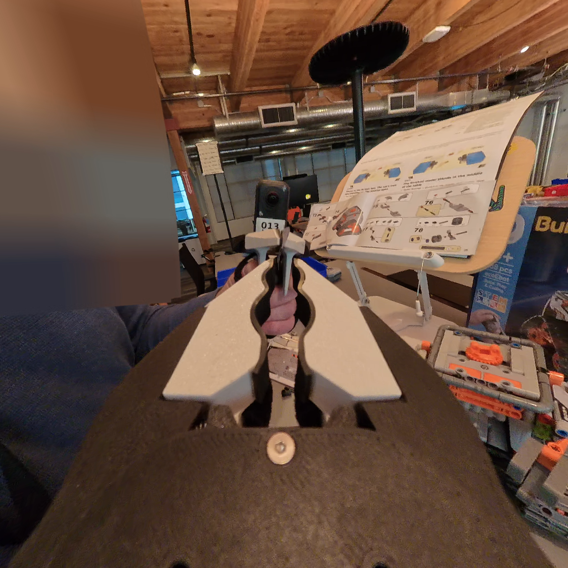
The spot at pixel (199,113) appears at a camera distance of 180.0in.
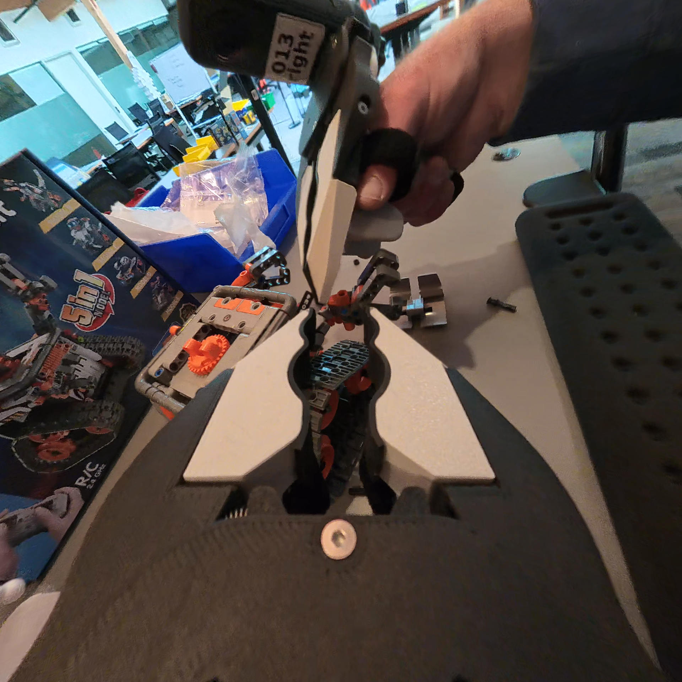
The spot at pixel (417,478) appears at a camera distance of 2.5in.
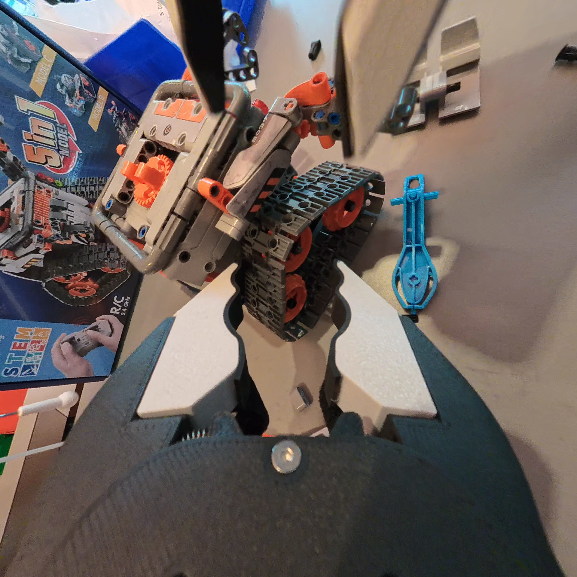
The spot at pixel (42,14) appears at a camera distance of 10.3in.
